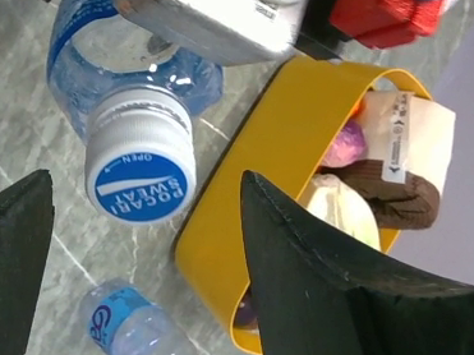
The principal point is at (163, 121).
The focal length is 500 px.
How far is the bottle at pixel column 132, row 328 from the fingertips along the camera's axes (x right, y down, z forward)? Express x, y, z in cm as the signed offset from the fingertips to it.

[-2.2, 16.8, 30.1]

